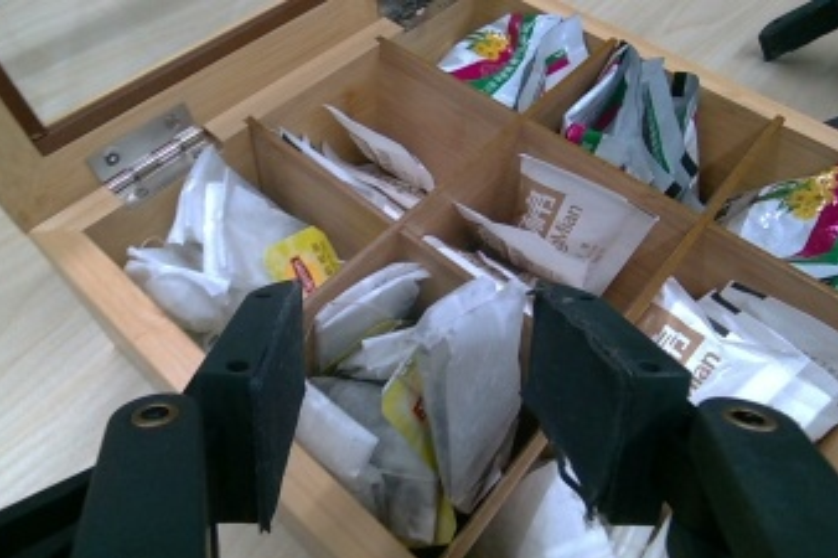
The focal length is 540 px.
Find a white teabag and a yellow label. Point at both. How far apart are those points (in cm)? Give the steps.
White teabag: pixel (467, 328), depth: about 12.5 cm
Yellow label: pixel (298, 256), depth: about 17.5 cm
Gap in the image plane: about 5.0 cm
Depth gap = 17.5 - 12.5 = 5.0 cm
Distance = sqrt(gap in the image plane^2 + depth gap^2) = sqrt(5.0^2 + 5.0^2) = 7.1 cm
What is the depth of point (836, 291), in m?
0.158
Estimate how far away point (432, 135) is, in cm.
23.0
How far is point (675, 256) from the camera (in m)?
0.165
